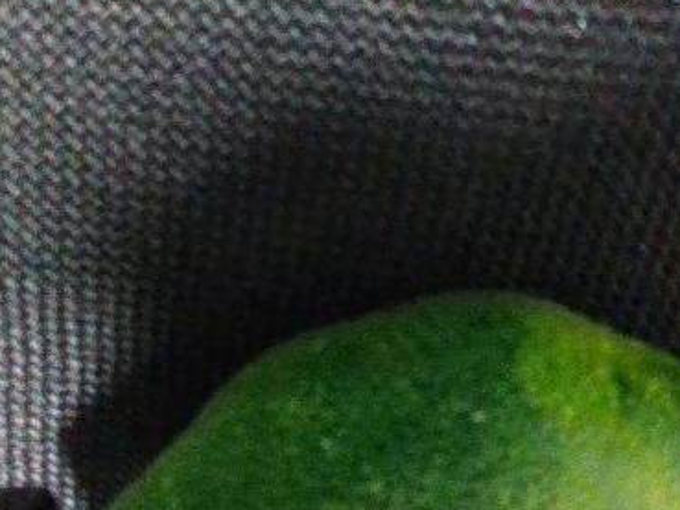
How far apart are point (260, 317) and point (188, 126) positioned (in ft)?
0.07

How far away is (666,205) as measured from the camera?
0.10 metres

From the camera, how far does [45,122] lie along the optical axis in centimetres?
10.4

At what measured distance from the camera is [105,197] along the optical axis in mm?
108

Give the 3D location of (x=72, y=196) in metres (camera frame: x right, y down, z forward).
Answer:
(-0.025, -0.006, 0.108)

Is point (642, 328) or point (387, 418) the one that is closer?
point (387, 418)

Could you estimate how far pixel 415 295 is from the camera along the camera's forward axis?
11.2 cm

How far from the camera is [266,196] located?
107 millimetres

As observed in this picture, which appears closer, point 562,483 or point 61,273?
point 562,483

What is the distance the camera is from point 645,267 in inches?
4.30

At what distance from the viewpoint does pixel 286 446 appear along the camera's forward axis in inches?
3.18

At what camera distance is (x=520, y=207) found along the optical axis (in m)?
0.11

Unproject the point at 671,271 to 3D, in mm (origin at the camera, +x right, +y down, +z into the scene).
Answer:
(32, 2, 109)

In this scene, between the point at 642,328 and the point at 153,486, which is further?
the point at 642,328

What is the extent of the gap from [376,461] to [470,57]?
0.04 meters

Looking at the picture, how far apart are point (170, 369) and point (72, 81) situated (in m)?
0.03

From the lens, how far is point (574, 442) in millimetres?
80

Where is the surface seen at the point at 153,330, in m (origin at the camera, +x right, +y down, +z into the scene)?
(-0.019, 0.008, 0.116)

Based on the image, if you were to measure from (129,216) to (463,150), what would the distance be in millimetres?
33
